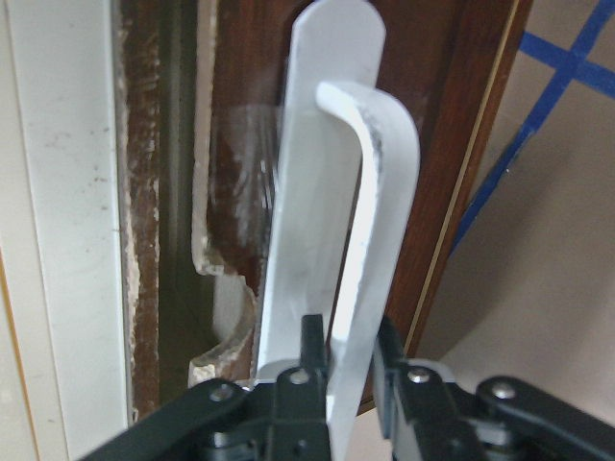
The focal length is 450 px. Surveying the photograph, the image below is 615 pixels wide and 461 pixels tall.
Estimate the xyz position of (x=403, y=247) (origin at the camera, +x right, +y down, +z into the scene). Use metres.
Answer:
(0.053, 0.011, 0.269)

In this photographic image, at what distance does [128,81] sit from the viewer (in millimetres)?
143

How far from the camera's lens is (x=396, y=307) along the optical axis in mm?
296

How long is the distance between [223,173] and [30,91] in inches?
2.71

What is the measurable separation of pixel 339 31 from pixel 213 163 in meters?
0.05

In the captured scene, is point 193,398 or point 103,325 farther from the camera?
point 103,325

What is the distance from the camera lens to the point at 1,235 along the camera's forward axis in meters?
0.15

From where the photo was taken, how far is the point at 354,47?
4.70 inches

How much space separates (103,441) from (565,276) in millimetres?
250

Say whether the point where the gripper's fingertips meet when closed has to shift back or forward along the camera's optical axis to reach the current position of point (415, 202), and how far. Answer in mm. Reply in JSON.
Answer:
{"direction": "forward", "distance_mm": 97}

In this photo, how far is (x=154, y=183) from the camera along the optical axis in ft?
0.53

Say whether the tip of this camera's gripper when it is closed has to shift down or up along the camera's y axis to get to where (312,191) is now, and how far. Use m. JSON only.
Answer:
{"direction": "up", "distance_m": 0.050}

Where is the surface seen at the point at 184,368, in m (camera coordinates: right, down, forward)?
(-0.062, 0.066, 0.211)

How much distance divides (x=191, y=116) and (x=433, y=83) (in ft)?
0.41

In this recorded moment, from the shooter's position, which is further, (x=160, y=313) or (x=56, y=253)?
(x=160, y=313)

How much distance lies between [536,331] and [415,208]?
101mm

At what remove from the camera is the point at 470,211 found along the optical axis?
0.28 metres

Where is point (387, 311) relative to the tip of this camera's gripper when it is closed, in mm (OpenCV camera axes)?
(36, 15, 133)

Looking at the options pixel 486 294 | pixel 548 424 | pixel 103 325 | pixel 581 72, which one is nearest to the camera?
pixel 548 424

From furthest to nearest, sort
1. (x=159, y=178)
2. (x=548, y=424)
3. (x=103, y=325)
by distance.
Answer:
(x=103, y=325) > (x=159, y=178) > (x=548, y=424)

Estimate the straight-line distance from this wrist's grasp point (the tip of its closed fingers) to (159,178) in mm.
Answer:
88

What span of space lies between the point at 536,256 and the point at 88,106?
0.23m

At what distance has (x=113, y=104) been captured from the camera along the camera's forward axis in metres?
0.15

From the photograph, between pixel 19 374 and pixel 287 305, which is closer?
pixel 287 305

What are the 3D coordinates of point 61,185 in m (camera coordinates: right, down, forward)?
(-0.086, -0.015, 0.152)

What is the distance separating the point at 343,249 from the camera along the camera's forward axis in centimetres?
15.2

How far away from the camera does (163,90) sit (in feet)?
0.49
